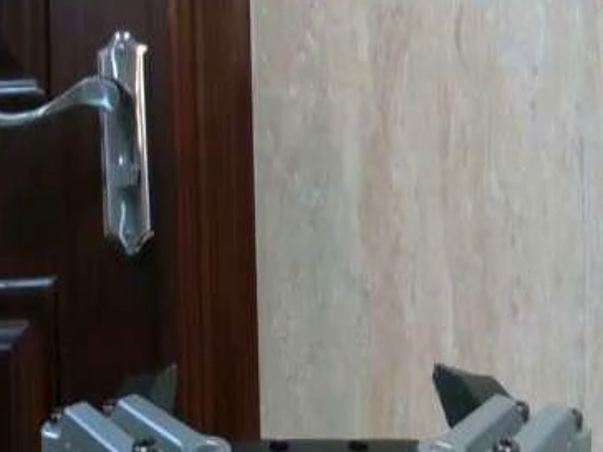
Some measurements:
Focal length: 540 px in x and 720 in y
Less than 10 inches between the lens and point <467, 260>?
No.
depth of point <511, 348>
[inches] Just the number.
16.0
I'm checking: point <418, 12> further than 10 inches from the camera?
Yes.
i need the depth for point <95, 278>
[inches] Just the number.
19.0
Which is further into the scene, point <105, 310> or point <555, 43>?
point <105, 310>
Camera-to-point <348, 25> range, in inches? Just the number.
15.3
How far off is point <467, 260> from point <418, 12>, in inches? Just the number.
5.6
